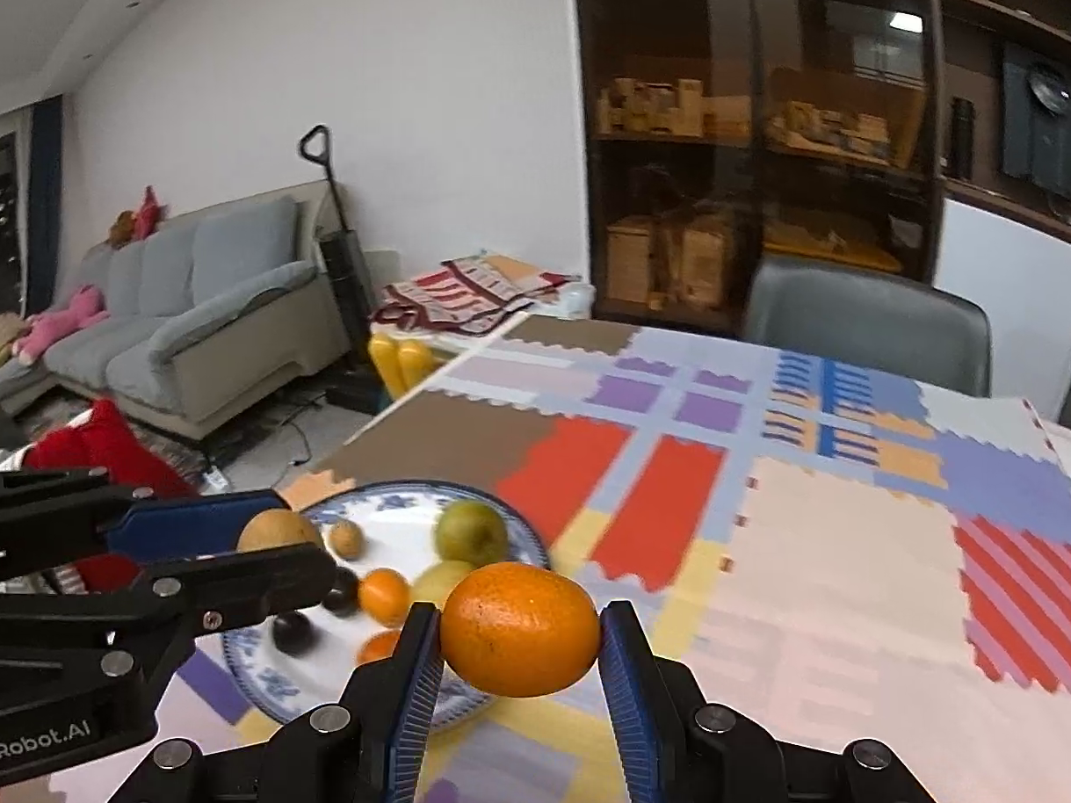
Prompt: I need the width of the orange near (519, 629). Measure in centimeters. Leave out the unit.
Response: 3.4

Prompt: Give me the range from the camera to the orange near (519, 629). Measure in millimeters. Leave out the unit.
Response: 103

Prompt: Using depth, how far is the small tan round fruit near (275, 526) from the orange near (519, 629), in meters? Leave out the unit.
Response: 0.086

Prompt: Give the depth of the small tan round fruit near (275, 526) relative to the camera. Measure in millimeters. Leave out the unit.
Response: 149

